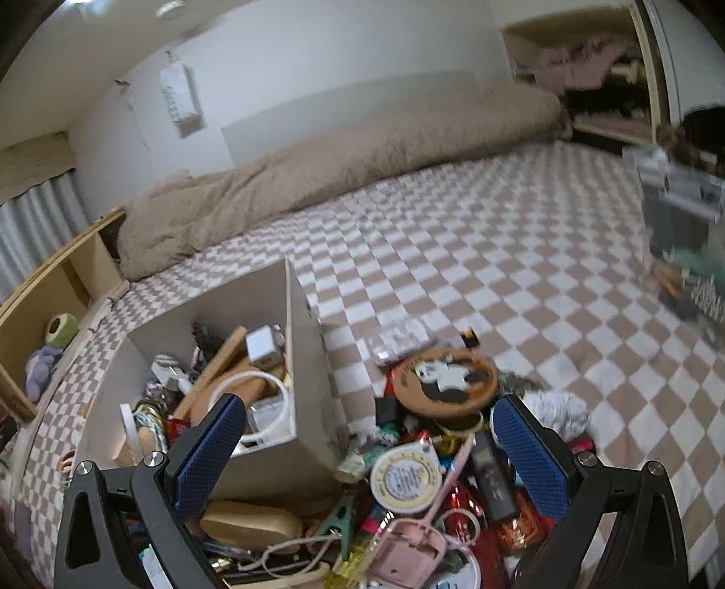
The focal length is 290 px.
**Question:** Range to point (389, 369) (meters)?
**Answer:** Its depth is about 0.31 meters.

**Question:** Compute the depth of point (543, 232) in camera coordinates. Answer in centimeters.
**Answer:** It's roughly 44 centimeters from the lens.

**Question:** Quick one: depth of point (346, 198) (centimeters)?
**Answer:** The camera is 89 centimeters from point (346, 198).

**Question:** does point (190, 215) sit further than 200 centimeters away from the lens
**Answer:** No

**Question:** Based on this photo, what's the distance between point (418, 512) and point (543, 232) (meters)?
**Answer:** It comes to 0.48 meters.

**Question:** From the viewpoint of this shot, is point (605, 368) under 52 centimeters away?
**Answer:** Yes

